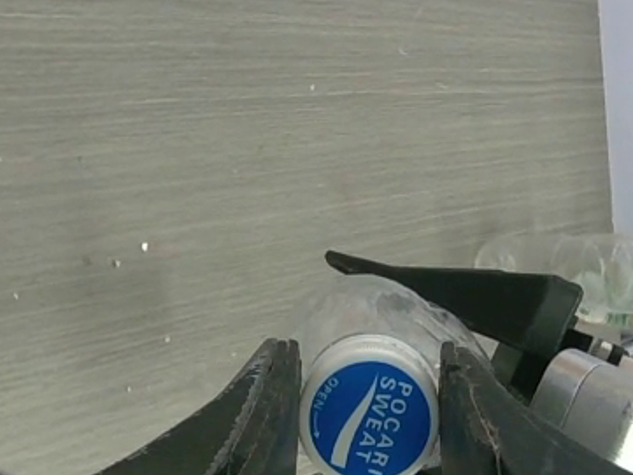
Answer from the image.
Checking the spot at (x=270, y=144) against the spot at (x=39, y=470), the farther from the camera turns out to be the spot at (x=270, y=144).
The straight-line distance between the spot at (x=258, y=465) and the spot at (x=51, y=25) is 16 in.
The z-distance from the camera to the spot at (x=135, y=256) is 18 in.
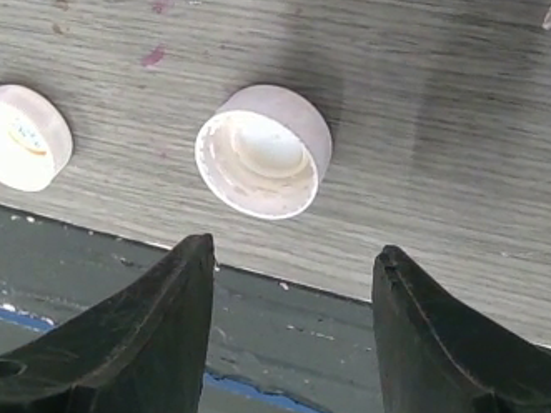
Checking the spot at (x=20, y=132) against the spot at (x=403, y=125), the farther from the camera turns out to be the spot at (x=20, y=132).
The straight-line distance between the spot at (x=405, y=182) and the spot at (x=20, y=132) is 4 in.
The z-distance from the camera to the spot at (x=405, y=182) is 6 in.
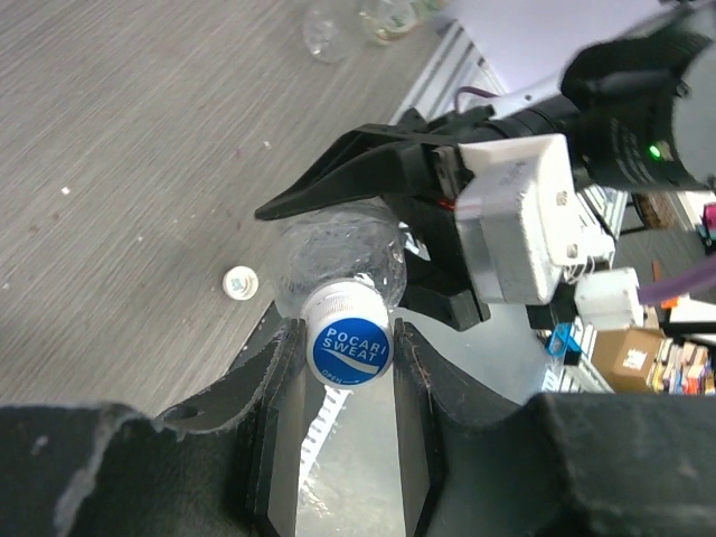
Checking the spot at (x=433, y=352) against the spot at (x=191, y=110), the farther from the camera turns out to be the spot at (x=191, y=110).
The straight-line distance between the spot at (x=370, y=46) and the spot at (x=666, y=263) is 147 in.
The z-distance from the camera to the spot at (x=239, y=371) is 4 in.
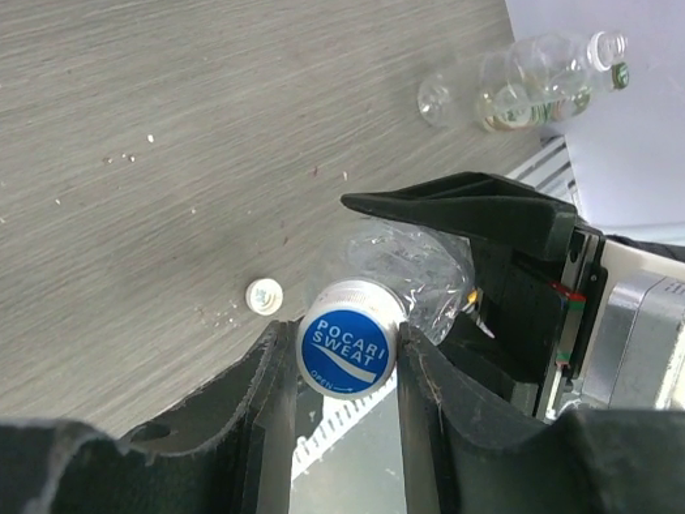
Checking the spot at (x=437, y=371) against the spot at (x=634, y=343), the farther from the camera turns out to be the spot at (x=634, y=343).
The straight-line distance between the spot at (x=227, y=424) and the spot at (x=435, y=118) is 21 in.
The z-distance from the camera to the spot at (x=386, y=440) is 3 in.
